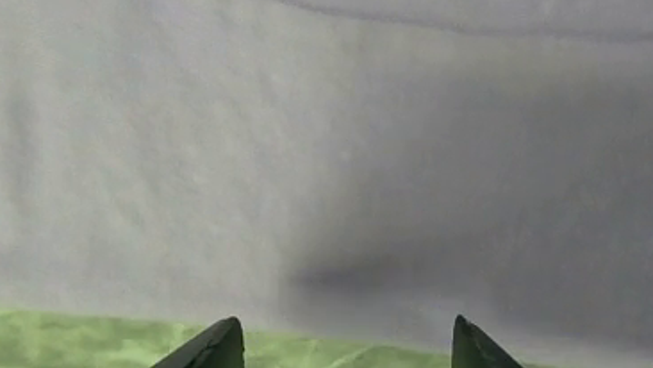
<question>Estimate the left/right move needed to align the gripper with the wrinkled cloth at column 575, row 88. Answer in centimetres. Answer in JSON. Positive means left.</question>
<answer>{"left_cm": -4.6}</answer>
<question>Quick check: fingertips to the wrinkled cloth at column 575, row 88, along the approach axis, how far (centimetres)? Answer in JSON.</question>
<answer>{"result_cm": 3.3}</answer>
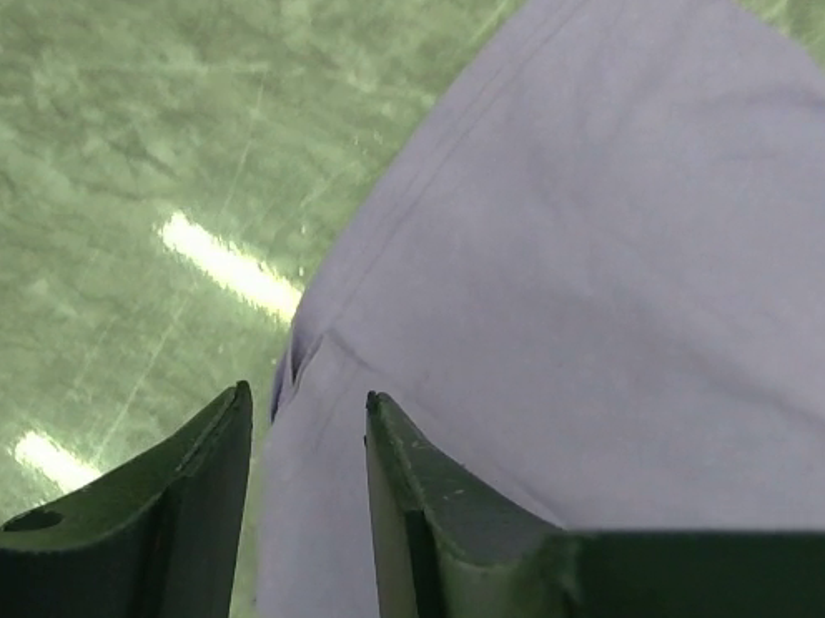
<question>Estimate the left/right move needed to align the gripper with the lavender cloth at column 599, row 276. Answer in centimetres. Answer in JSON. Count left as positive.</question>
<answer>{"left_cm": -12.1}</answer>
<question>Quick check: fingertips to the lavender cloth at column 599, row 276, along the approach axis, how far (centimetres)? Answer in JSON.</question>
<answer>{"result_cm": 11.9}</answer>
